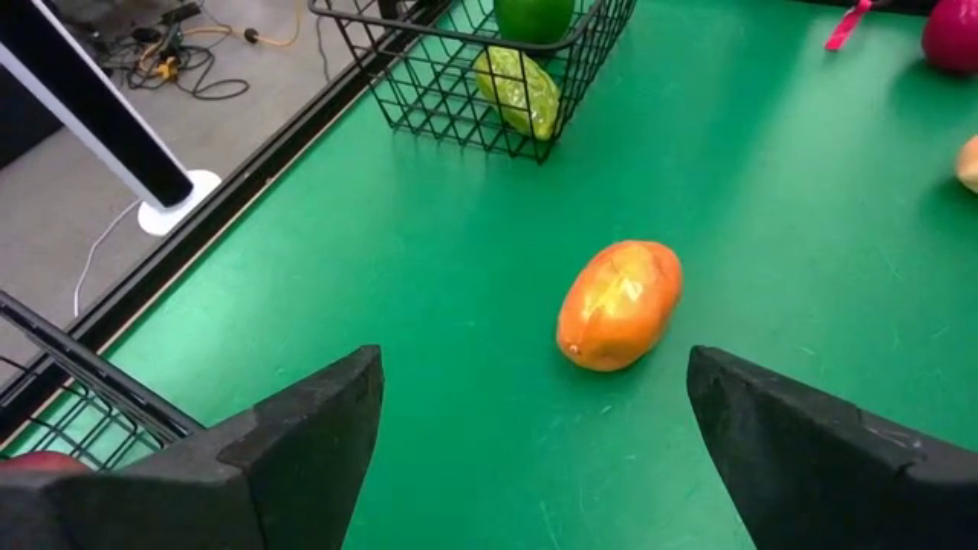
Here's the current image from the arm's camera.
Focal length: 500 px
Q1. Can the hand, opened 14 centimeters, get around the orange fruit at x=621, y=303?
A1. yes

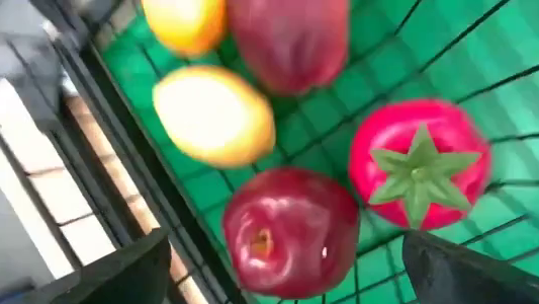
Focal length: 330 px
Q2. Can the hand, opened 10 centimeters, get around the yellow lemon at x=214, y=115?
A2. yes

